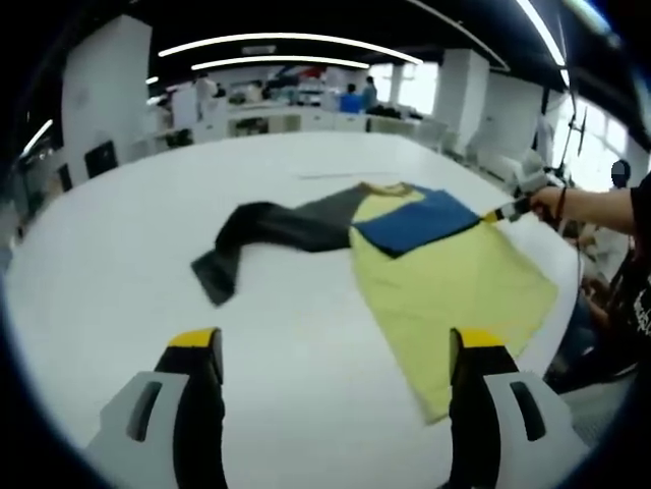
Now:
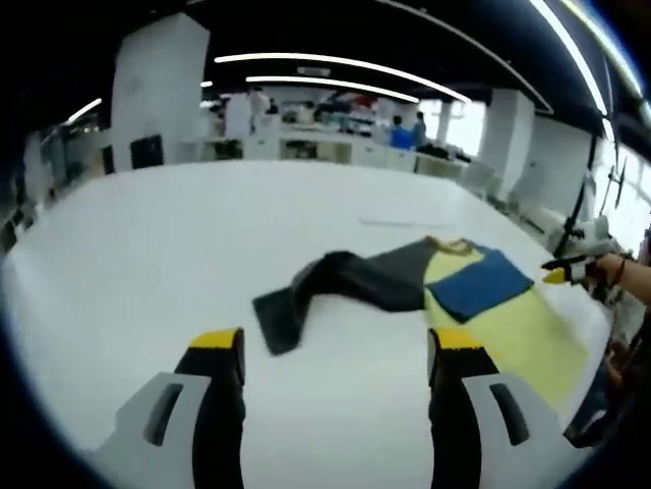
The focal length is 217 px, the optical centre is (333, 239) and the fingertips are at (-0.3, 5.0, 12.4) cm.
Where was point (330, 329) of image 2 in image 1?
[259, 275]
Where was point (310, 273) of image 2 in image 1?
[225, 225]
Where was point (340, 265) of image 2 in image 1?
[259, 215]
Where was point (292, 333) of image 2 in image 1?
[225, 284]
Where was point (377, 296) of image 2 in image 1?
[300, 240]
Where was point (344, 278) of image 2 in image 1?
[264, 227]
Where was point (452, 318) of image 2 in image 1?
[383, 253]
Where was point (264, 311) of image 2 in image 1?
[201, 269]
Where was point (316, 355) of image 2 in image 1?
[250, 302]
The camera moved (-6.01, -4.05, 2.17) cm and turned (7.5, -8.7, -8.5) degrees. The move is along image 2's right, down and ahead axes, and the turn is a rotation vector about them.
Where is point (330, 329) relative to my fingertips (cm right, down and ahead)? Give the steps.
In image 1: (259, 275)
Lens distortion: too large to triangulate
Estimated depth ≈ 24.1 cm
Right of the camera ≈ -0.5 cm
Down from the camera ≈ 10.6 cm
From the fingertips = (right, down, depth) - fingertips = (-0.5, 10.6, 24.1) - (-0.3, 5.0, 12.4) = (-0.2, 5.6, 11.7) cm
Would closing now pinch that exact spot? no
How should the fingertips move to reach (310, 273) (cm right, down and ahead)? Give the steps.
In image 1: (225, 225)
Lens distortion: too large to triangulate
Estimated depth ≈ 24.8 cm
Right of the camera = (x - centre x) × depth / focal length = (310 - 333) × 24.8 / 217 = -2.6 cm
Down from the camera = (y - centre y) × depth / focal length = (273 - 239) × 24.8 / 217 = 3.9 cm
From the fingertips = (right, down, depth) - fingertips = (-2.6, 3.9, 24.8) - (-0.3, 5.0, 12.4) = (-2.3, -1.1, 12.4) cm
Would closing now pinch that exact spot? no
